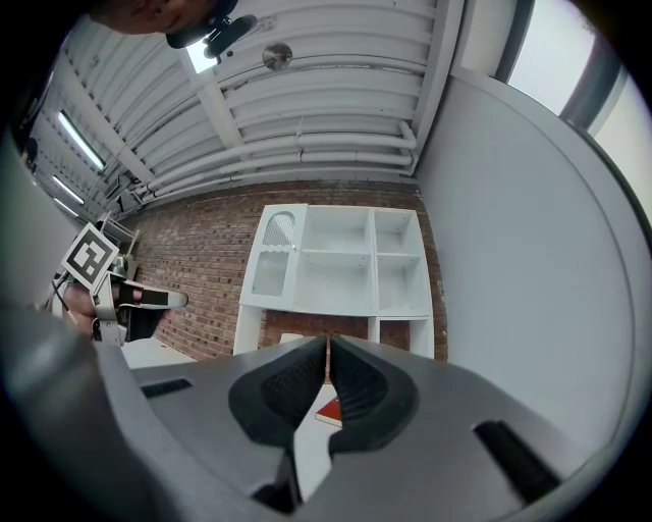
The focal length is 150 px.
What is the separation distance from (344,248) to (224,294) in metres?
1.033

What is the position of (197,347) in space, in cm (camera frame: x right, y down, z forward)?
(-108.5, 74.1, 93.2)

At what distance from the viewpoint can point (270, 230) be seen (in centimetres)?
90.1

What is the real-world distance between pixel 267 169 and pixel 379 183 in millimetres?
1186

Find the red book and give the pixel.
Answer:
[331,412]

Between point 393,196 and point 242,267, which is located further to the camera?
point 393,196

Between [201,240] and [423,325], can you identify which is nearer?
[423,325]

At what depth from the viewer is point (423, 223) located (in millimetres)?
1242

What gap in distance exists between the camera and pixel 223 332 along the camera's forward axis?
98.1 cm

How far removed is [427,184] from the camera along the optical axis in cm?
125.5

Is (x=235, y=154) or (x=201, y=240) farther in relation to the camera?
(x=201, y=240)

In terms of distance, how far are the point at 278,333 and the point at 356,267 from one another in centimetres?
70.0

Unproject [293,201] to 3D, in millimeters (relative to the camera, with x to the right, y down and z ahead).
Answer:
(-334, -547, 1425)

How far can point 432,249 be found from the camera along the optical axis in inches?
45.01

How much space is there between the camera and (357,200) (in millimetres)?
1379

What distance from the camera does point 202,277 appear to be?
46.02 inches

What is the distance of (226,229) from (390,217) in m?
1.478

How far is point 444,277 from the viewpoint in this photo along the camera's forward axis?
39.73 inches
